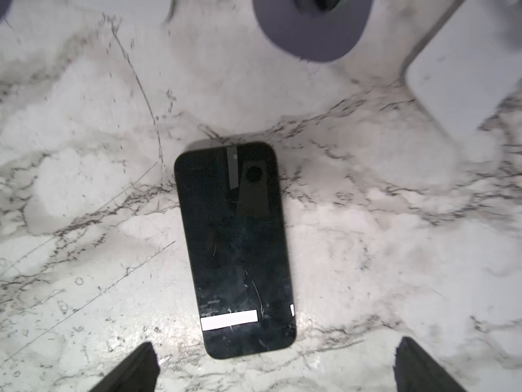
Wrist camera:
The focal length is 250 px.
Operator: The gripper tips — how far from the phone seen at (235, 248)?
A. 0.037m
B. 0.092m
C. 0.058m
D. 0.023m
Robot: B
